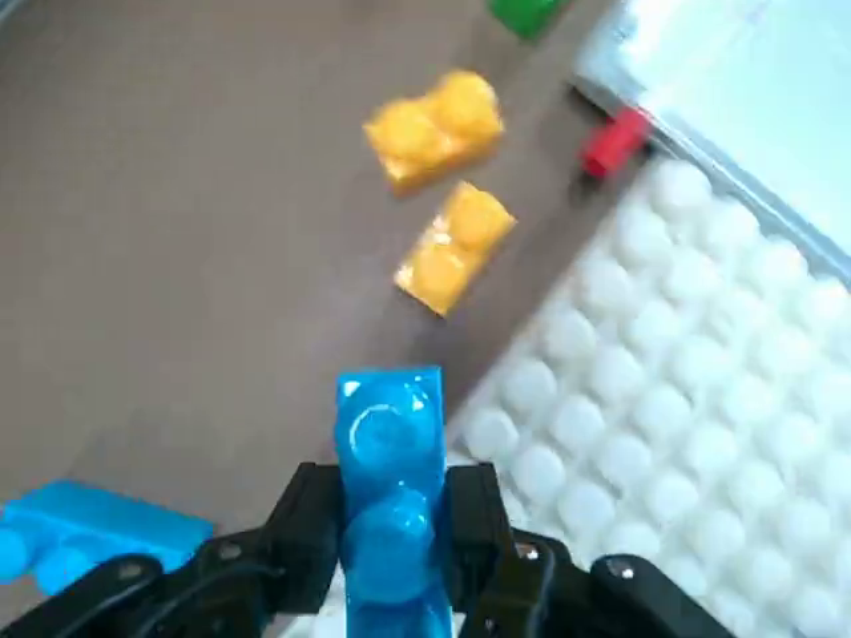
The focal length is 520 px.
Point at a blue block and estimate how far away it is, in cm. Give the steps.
Pixel: (388, 431)
Edges: (346, 506), (439, 502)
Size in pixels = sqrt((439 - 346)^2 + (506 - 502)^2) = 93 px
Real size: about 2.3 cm
Depth = focal length * real size / size in pixels = 520 * 2.3 / 93 = 12.9 cm
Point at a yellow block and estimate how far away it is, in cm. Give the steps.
Pixel: (459, 239)
Edges: (416, 297), (493, 195)
Size in pixels = sqrt((493 - 416)^2 + (297 - 195)^2) = 128 px
Real size: about 6.1 cm
Depth = focal length * real size / size in pixels = 520 * 6.1 / 128 = 24.8 cm
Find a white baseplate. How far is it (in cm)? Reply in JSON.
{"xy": [662, 418], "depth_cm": 26.1}
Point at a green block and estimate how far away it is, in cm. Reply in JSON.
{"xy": [529, 20], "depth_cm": 27.7}
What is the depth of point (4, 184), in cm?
29.7
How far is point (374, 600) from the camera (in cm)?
11.9
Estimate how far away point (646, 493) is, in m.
0.264
